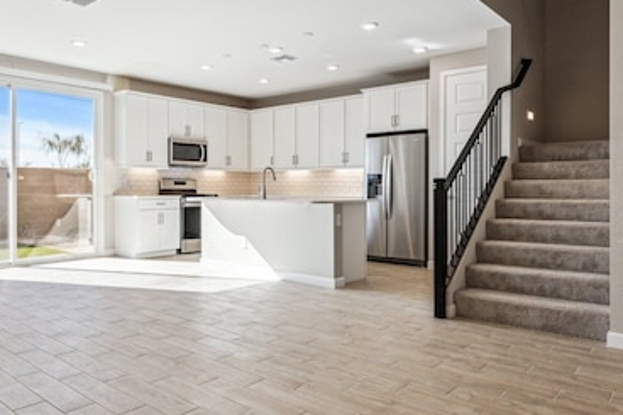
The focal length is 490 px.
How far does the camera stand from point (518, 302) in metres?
4.04

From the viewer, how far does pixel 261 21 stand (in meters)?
5.05

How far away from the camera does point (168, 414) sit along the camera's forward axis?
2305mm

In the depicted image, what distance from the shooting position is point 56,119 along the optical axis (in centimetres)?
667

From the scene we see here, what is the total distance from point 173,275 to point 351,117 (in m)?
3.89

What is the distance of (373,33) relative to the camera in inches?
223

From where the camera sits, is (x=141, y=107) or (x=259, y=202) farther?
(x=141, y=107)

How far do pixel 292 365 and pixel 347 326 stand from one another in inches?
37.8

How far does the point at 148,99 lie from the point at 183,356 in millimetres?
5566

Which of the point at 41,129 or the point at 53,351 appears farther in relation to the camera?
the point at 41,129

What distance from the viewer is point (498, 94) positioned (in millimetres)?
5434

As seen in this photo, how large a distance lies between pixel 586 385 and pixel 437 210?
1758 millimetres

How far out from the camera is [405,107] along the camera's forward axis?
713 centimetres

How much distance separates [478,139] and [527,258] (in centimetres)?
143

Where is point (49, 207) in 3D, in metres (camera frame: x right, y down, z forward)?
(-3.80, 0.00, 6.67)

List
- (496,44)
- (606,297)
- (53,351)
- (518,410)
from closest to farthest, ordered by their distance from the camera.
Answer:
(518,410), (53,351), (606,297), (496,44)

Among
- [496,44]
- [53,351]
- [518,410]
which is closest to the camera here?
[518,410]

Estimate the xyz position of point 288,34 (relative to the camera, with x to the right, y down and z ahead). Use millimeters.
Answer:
(-287, -1993, 5568)

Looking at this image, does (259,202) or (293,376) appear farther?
(259,202)

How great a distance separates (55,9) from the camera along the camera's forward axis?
445 cm

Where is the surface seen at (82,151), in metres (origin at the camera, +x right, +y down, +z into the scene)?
(-3.50, -0.85, 7.03)

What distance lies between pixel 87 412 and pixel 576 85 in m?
6.48

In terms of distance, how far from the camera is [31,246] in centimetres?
646
